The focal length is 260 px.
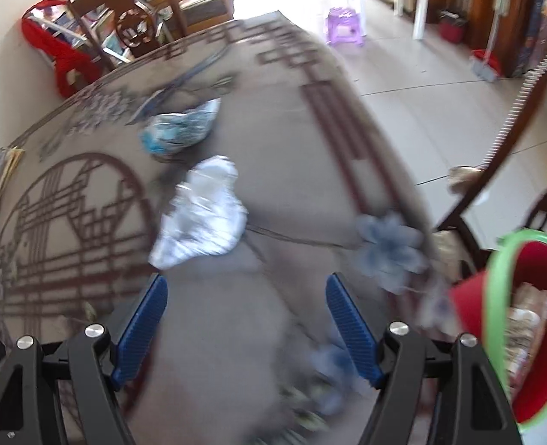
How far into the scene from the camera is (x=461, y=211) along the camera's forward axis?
41.6cm

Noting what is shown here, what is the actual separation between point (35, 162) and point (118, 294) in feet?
1.292

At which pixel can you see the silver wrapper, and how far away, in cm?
(202, 213), 18.5 cm

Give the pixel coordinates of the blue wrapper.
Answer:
(181,132)

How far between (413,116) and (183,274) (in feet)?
4.512

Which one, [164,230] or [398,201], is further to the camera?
[398,201]

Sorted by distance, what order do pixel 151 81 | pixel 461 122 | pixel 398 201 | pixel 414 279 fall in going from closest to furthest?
1. pixel 414 279
2. pixel 398 201
3. pixel 151 81
4. pixel 461 122

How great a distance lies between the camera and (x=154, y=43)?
29.65 inches

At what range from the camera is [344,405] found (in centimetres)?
15.7

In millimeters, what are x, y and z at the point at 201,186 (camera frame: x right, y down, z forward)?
(-54, -27, 192)

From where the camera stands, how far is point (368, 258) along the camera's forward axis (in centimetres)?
20.0

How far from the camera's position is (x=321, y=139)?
0.829 ft

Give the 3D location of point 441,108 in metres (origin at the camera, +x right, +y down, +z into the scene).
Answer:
(0.962, -0.610, 1.157)

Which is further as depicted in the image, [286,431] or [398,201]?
[398,201]

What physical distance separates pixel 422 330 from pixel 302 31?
1.440 ft

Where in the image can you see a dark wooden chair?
(506,132)

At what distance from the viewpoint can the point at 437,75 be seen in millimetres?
1267

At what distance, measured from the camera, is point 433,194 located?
0.985 meters

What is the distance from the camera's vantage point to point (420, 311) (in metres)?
0.175

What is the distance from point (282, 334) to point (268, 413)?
66mm
